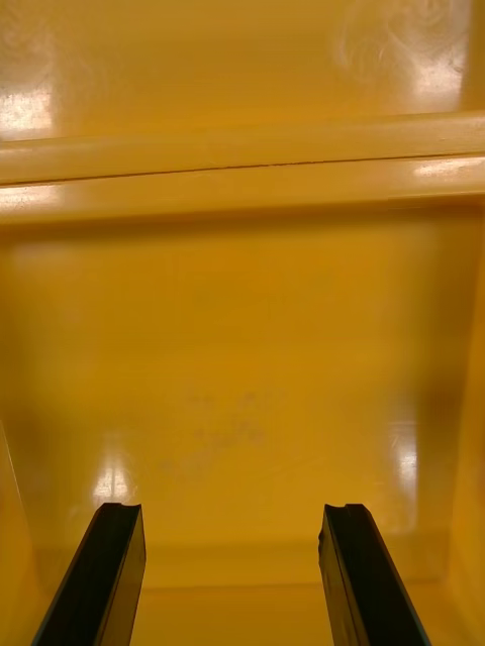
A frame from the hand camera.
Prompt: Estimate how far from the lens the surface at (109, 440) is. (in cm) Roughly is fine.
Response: 26 centimetres

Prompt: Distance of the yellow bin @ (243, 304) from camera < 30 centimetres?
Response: yes

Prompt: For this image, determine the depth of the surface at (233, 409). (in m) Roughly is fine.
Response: 0.26 metres

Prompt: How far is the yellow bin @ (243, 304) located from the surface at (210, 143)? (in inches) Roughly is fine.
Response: 4 inches

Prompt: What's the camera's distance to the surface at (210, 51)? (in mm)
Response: 199 millimetres

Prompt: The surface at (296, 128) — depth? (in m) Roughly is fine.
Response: 0.15 metres

